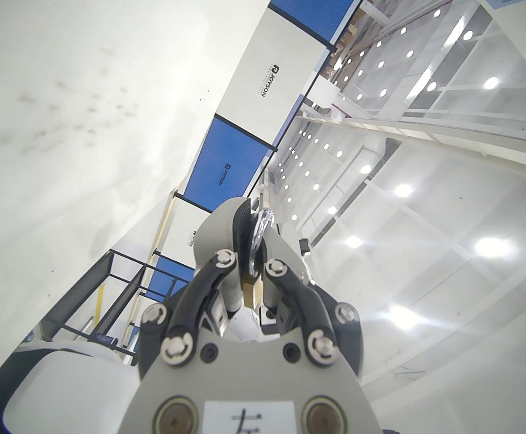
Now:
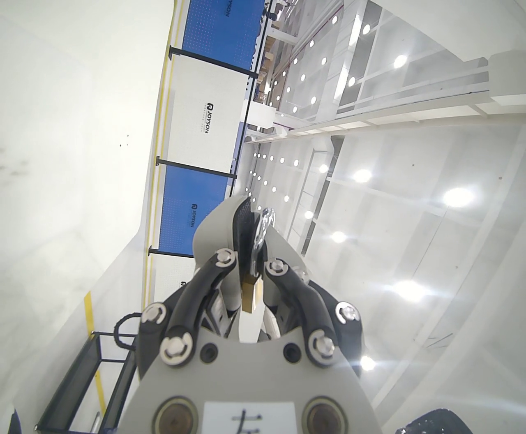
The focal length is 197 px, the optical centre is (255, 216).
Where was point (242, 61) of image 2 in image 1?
[322, 29]
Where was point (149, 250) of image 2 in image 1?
[175, 193]
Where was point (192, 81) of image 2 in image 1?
[266, 37]
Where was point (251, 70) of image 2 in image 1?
[330, 42]
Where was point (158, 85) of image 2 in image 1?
[247, 44]
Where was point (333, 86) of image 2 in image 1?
[410, 84]
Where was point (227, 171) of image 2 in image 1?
[270, 141]
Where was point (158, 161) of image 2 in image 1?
hidden
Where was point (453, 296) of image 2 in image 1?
[443, 338]
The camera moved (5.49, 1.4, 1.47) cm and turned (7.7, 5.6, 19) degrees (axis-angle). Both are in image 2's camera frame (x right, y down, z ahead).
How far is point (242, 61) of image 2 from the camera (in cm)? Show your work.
Match in image 1: (322, 29)
Lens distortion: too large to triangulate
Depth: about 253.0 cm
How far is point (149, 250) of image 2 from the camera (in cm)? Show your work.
Match in image 1: (175, 193)
Lens distortion: small
Corrected for the turn = (175, 193) rotated by (-7.7, -5.6, -19) degrees = (153, 251)
Parallax in x = 153 - 149 = 4 px, too small to triangulate
Depth: about 339.0 cm
